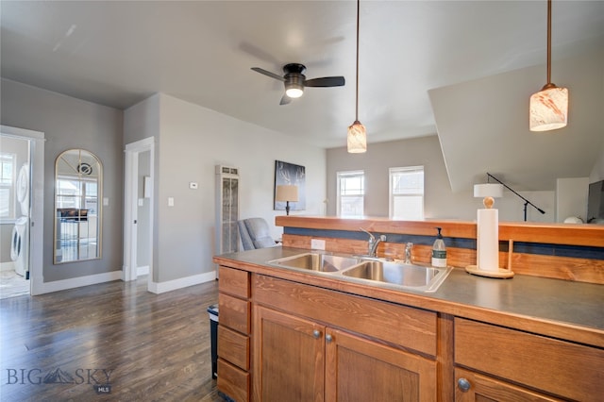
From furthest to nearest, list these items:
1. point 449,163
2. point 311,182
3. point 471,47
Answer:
point 311,182 > point 449,163 > point 471,47

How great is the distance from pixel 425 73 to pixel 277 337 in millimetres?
3045

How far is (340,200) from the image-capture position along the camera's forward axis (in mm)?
6906

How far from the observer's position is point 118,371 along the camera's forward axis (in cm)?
193

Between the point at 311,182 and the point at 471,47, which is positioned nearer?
the point at 471,47

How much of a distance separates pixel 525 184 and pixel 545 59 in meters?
2.39

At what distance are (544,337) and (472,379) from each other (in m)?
0.26

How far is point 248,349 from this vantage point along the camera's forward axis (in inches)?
58.6

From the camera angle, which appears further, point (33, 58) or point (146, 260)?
point (146, 260)

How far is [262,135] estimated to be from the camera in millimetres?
5098

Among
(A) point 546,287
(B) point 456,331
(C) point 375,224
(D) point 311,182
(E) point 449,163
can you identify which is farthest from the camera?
(D) point 311,182

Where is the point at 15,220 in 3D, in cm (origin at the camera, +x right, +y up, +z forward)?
(-490, -33, 459)

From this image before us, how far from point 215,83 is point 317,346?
3.09 m

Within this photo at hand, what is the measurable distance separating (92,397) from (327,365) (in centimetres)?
157

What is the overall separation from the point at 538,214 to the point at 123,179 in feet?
22.3

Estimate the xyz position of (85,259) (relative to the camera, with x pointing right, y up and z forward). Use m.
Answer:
(-3.11, -0.85, 3.85)

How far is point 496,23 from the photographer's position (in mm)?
2141

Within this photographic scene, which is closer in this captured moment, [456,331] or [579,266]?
[456,331]

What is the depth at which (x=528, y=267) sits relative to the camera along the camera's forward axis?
1.29 meters

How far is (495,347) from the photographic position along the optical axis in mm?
836

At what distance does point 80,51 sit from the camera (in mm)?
2576

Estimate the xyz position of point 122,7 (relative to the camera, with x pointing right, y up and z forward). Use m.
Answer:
(-1.34, 1.45, 2.00)

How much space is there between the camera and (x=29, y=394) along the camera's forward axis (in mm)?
1688
